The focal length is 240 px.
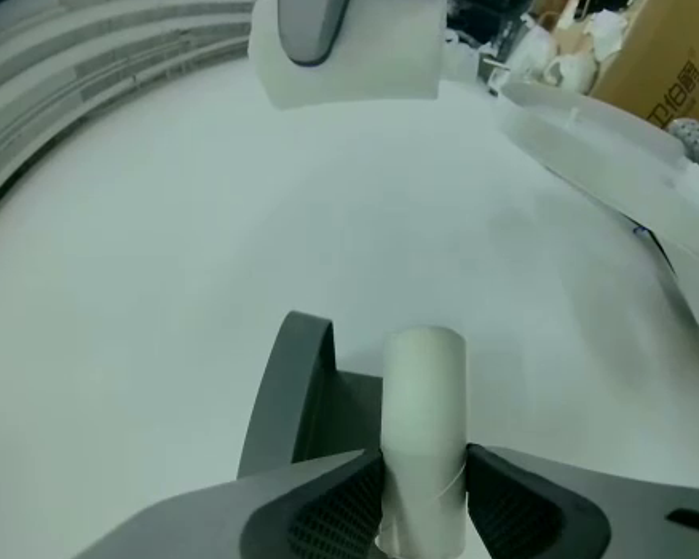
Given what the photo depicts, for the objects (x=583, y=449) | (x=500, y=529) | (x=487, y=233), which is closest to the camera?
(x=500, y=529)

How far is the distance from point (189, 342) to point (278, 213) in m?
0.171

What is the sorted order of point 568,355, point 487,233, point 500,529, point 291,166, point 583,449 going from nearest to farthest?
point 500,529 < point 583,449 < point 568,355 < point 487,233 < point 291,166

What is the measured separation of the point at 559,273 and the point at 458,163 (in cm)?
24.4

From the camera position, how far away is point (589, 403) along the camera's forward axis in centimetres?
15.7

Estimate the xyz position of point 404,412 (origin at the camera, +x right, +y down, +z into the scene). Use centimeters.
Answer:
(2.3, 6.0, 9.6)

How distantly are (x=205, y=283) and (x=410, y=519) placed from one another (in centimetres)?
24.8

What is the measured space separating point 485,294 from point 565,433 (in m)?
0.172

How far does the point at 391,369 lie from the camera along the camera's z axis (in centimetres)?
10.9

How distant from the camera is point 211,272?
9.31 inches

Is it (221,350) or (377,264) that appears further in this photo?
(377,264)

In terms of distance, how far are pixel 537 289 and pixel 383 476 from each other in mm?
272

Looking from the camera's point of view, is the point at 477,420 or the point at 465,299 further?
the point at 465,299

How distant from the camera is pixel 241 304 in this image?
21.6 centimetres

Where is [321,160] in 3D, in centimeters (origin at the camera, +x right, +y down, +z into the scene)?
(-4.8, -18.5, 37.7)

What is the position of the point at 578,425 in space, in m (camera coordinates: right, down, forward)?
(0.229, 0.143, 0.144)

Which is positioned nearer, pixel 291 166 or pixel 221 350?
pixel 221 350

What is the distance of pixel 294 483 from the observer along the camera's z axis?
0.216 ft

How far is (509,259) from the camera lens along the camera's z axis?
261 mm

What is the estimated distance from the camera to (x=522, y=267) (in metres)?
0.253

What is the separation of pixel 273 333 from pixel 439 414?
15.1 cm

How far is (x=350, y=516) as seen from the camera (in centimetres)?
6.8

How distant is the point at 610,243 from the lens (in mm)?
261
